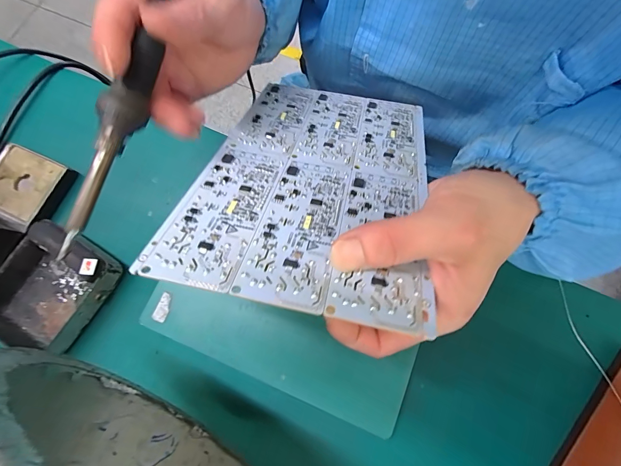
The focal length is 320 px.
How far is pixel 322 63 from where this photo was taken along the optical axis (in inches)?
12.12

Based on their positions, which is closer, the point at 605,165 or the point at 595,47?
the point at 605,165

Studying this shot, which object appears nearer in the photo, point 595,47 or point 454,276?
point 454,276

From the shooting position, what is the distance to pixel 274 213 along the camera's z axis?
0.577 feet

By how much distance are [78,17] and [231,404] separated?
1.772 meters

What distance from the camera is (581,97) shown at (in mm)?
196

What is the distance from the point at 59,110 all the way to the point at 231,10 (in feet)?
0.978

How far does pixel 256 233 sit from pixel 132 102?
0.093 m

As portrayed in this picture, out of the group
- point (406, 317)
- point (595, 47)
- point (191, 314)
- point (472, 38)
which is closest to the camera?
point (406, 317)

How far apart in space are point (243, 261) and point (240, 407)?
16.8 centimetres

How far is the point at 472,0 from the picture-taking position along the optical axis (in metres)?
0.194

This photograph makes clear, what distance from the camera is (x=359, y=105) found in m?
0.264

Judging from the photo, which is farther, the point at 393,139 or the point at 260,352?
the point at 260,352

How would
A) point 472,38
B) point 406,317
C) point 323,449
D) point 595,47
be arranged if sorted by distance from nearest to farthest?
point 406,317 < point 595,47 < point 472,38 < point 323,449

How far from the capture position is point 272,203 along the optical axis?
181 mm

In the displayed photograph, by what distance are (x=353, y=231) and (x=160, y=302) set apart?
0.670 ft

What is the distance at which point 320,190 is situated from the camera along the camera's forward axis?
0.191 m

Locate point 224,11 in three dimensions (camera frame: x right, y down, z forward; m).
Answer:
(-0.047, -0.123, 0.176)

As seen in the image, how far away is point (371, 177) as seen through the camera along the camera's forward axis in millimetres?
202

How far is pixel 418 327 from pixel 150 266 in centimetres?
12.1

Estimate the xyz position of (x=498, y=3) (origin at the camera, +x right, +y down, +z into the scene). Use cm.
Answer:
(11.7, -14.3, 19.1)

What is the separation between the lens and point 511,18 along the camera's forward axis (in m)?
0.196

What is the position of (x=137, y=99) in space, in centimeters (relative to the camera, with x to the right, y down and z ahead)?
(-8.9, -6.9, 16.7)
